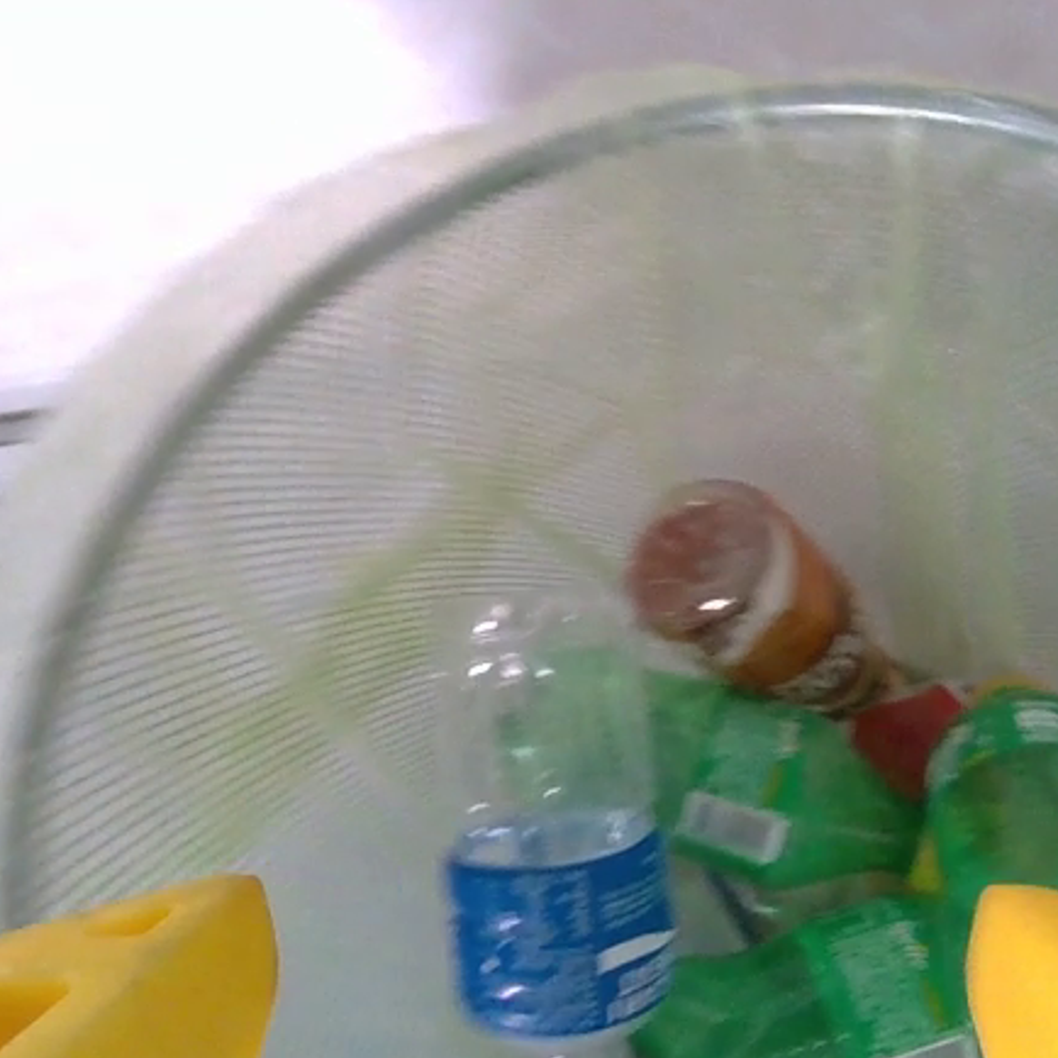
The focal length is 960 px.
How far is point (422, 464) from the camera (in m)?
0.269
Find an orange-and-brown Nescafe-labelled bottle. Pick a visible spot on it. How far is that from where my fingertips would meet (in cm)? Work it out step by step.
Where the fingertips would meet: pixel (622, 931), depth ≈ 9.3 cm
Orange-and-brown Nescafe-labelled bottle: pixel (727, 578), depth ≈ 29.1 cm
Forward = object depth - fingertip depth = 29.1 - 9.3 = 19.8 cm
Right of the fingertips ≈ 3.3 cm
Down from the fingertips ≈ -3.1 cm
Straight-line distance = √(forward² + right² + down²) = √(19.8² + 3.3² + (-3.1)²) = 20.3 cm
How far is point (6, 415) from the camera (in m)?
0.698
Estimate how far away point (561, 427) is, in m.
0.286
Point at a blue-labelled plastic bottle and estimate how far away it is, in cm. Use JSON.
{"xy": [564, 932], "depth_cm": 24.6}
